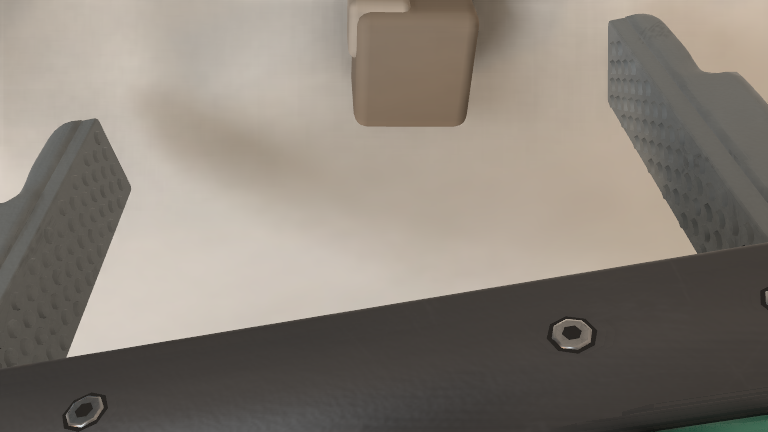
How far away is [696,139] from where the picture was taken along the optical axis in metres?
0.12

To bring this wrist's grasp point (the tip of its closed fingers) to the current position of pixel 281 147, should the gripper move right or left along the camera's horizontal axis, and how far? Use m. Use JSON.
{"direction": "left", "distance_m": 0.021}

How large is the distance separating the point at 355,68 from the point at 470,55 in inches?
0.98

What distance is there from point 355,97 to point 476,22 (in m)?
0.03

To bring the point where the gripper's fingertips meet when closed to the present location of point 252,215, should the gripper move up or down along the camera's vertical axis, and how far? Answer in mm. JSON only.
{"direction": "down", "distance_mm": 24}

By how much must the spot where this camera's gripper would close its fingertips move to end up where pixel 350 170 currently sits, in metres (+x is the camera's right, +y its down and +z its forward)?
(-0.003, 0.011, 0.037)

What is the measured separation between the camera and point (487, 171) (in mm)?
204

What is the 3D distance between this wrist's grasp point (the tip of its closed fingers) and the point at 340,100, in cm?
2.4

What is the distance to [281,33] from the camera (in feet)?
0.57

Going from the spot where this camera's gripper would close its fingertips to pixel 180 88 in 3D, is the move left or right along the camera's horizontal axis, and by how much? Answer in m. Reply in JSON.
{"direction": "left", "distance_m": 0.044}

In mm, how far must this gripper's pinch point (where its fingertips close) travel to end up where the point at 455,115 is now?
23

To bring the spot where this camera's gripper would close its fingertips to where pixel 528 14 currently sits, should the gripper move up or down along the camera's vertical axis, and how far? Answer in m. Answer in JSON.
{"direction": "up", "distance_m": 0.024}

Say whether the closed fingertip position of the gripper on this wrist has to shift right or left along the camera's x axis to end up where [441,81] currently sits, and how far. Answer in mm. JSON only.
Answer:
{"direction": "right", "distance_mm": 19}

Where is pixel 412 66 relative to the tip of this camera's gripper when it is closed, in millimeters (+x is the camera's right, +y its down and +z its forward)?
(12, -8, -6)

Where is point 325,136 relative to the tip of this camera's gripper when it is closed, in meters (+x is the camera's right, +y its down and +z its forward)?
(-0.009, 0.003, 0.030)

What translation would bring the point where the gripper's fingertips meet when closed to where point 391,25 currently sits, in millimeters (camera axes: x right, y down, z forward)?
(8, -15, -13)

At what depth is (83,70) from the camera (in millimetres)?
176

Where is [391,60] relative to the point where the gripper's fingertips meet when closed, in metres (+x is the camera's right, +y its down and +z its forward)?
(0.008, -0.009, -0.008)

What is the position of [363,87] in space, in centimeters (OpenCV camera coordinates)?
(-0.4, -2.8, 15.9)

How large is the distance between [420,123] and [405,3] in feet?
0.09
